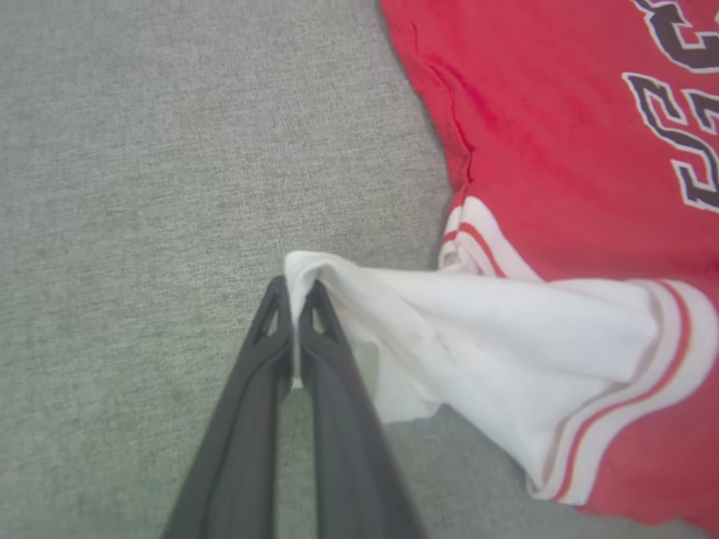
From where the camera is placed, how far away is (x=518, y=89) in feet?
0.526

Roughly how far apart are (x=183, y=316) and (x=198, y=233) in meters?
0.030

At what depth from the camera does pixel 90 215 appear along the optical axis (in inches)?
4.75

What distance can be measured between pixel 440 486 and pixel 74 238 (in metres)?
0.148

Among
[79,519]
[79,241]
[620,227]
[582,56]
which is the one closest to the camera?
[79,519]

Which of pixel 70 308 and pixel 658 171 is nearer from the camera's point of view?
pixel 70 308

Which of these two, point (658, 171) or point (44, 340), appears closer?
point (44, 340)

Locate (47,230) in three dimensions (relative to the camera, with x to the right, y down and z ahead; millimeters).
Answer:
(-112, -14, 117)

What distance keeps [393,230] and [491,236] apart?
0.111 feet

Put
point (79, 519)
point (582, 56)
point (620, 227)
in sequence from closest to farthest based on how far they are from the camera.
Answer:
point (79, 519) < point (620, 227) < point (582, 56)

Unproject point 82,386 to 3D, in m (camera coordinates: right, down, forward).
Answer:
(-0.087, 0.037, 0.105)

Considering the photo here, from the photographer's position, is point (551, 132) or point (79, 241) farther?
point (551, 132)

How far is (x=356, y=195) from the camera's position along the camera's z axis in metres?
0.136

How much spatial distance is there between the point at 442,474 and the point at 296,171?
0.373 feet

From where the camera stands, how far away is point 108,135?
0.132 m

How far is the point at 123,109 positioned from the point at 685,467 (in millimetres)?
238

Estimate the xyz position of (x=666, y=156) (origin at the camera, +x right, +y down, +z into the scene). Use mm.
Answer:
(126, -47, 159)

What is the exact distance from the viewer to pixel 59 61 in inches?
5.61

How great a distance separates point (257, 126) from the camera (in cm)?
14.0

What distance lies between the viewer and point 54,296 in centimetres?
11.1

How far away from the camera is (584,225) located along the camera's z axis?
0.141m

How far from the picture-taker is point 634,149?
6.24 inches

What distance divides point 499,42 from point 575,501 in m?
0.182
